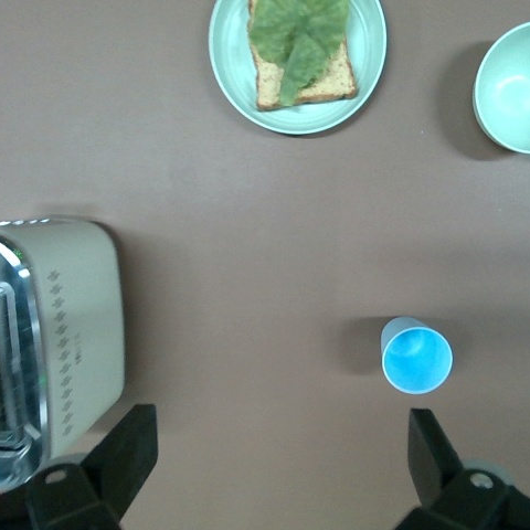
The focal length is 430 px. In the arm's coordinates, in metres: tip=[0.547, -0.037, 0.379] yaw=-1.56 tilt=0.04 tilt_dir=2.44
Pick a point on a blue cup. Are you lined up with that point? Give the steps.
Blue cup: at (415, 352)
Spot straight below the gripper: (311, 282)
Gap right in the picture ~ 0.132 m
Gap up in the picture ~ -0.093 m
Picture right, in the arm's axes = (cos(yaw), sin(yaw)) = (cos(-1.56), sin(-1.56)) = (0.011, -1.000)
Picture up, in the arm's axes = (-sin(yaw), cos(yaw)) = (1.000, 0.011)
Move = gap right * picture right + gap up * picture up = 0.132 * (0.011, -1.000) + (-0.093) * (1.000, 0.011) = (-0.092, -0.133) m
New position = tip + move = (0.547, -0.037) + (-0.092, -0.133) = (0.455, -0.170) m
Length of the move = sqrt((-0.092)**2 + (-0.133)**2) = 0.162 m
Lined up (within 0.02 m)? 0.162 >= 0.02, so no
